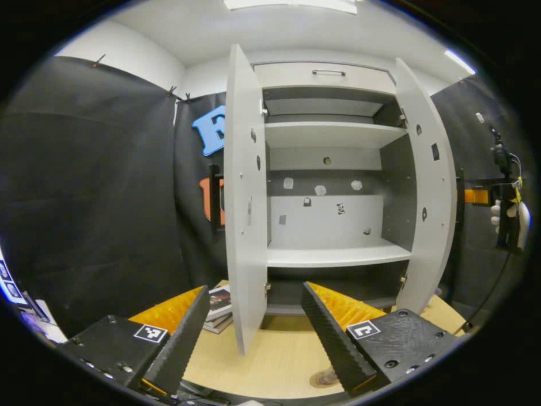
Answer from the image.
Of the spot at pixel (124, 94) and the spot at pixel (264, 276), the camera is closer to the spot at pixel (264, 276).
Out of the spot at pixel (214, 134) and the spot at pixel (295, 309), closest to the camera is the spot at pixel (295, 309).
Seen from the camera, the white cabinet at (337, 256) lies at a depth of 503 mm.
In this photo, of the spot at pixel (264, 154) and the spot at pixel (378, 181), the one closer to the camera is the spot at pixel (264, 154).
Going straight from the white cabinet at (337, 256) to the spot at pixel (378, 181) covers 417 mm.
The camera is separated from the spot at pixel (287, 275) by 717 mm.
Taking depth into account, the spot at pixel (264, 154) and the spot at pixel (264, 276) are 347 mm apart.
